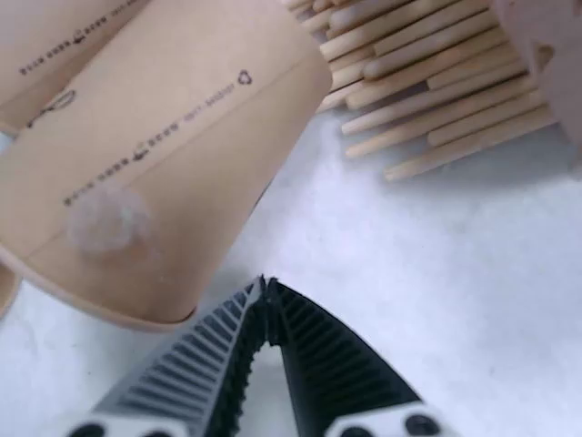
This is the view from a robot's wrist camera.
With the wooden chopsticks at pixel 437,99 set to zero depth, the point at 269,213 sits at 21 mm.
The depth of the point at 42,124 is 100 mm.
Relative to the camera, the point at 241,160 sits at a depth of 109 mm.
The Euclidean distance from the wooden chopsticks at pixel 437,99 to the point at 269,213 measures 69 mm.
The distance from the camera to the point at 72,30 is 125 mm.
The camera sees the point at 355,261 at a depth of 139 mm.
